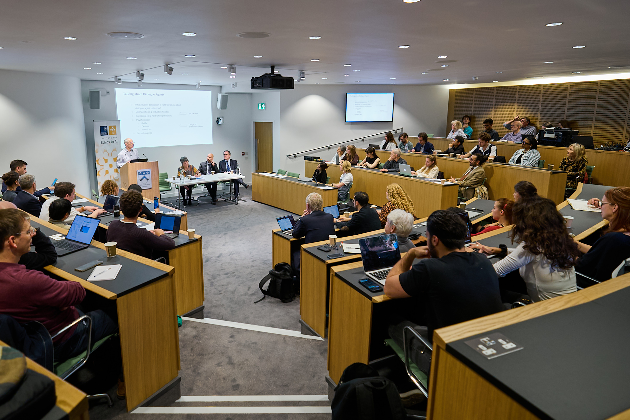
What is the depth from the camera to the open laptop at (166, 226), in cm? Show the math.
Edges: (154, 223), (179, 227)
Real size parallel to the image plane ~ 26.7 cm
Size in the image = sqrt((179 - 154)**2 + (227 - 223)**2) = 25 px
Focal length ~ 420 px
Depth = focal length * real size / size in the image = 420 * 26.7 / 25 = 448.6 cm
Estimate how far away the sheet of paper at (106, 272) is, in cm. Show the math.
Edges: (87, 280), (121, 265)
Real size parallel to the image plane ~ 26.2 cm
Size in the image = sqrt((121 - 87)**2 + (280 - 265)**2) = 37 px
Depth = focal length * real size / size in the image = 420 * 26.2 / 37 = 297.4 cm
